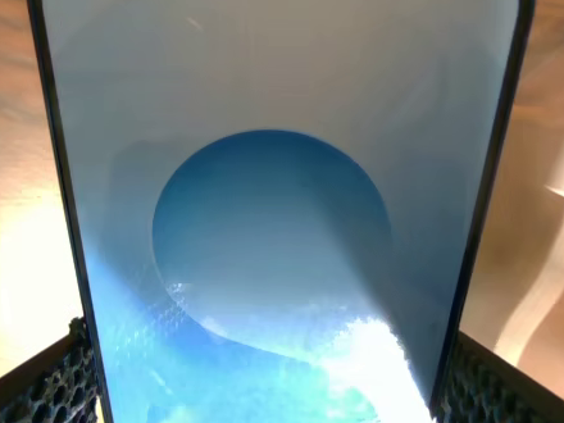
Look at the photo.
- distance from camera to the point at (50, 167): 7.0 in
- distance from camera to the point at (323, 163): 2.8 in
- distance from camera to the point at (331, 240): 3.0 in
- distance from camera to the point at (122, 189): 2.8 in
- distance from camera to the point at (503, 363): 3.1 in
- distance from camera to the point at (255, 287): 3.2 in
